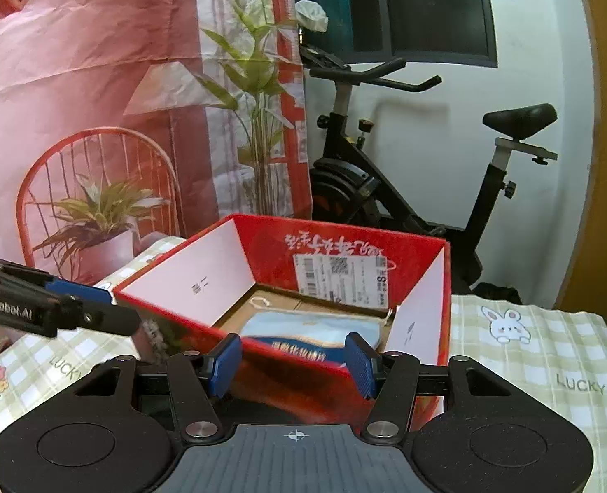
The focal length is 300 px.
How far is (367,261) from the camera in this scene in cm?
39.0

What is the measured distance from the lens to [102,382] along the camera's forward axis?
0.066m

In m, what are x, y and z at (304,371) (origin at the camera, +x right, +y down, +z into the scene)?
(0.001, 0.081, 0.188)

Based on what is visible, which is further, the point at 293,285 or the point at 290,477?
the point at 293,285

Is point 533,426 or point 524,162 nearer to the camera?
point 533,426

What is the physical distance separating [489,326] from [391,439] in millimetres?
426

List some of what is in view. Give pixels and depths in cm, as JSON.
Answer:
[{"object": "black exercise bike", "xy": [390, 193], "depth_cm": 105.6}, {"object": "pouch", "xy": [307, 329], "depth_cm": 34.7}, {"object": "chair", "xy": [102, 131], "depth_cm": 52.8}, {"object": "box", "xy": [340, 238], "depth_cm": 39.5}]

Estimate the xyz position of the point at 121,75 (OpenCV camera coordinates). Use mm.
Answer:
(-397, -391, 519)

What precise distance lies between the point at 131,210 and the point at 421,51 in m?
1.321

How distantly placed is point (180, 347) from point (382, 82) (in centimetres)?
121.9

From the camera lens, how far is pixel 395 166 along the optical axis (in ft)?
4.208

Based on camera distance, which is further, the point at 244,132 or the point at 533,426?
the point at 244,132

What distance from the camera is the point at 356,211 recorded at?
1134 mm

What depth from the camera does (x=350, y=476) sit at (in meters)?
0.041

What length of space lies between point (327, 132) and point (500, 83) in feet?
2.389

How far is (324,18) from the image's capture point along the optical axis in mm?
1241

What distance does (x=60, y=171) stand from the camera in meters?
0.475

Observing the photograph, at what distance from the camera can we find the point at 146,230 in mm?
684
